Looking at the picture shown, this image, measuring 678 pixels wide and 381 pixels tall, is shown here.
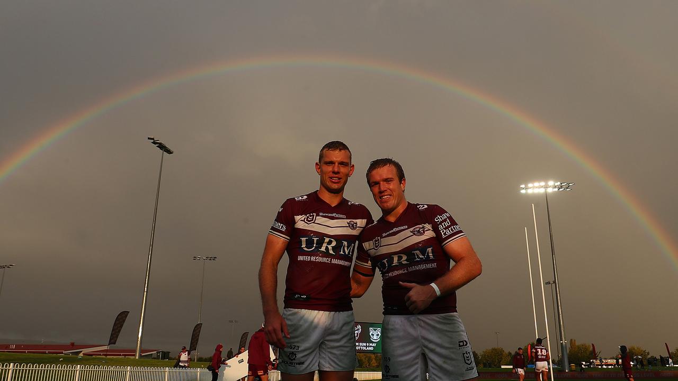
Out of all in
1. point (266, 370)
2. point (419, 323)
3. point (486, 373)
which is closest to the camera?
point (419, 323)

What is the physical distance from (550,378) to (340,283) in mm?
31986

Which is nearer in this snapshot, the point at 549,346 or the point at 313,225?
the point at 313,225

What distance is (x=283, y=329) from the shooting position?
372 centimetres

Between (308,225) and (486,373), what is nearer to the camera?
(308,225)

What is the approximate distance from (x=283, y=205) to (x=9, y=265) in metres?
85.1

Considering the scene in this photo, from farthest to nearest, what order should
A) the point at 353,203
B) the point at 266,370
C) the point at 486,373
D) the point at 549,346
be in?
the point at 486,373 > the point at 549,346 > the point at 266,370 > the point at 353,203

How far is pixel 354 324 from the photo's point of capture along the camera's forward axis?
13.3 feet

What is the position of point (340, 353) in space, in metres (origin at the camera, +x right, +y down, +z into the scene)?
(0.01, 1.37, 3.90)

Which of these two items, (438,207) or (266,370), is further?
(266,370)

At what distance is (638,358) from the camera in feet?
202

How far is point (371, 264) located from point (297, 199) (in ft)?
3.01

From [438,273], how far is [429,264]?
0.11m

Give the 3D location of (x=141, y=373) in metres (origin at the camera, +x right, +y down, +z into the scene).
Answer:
(-9.39, 8.69, 22.05)

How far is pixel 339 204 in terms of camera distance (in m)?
4.37

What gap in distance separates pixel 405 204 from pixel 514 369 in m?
25.0

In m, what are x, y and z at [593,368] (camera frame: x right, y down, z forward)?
(40.85, 28.61, 74.56)

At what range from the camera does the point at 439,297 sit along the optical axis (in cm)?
347

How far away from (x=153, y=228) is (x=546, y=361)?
28856 millimetres

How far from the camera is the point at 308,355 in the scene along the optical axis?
3.81m

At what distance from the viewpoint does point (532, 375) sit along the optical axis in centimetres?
4359

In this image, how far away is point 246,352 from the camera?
1938 centimetres

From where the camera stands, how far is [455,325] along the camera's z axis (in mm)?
3705
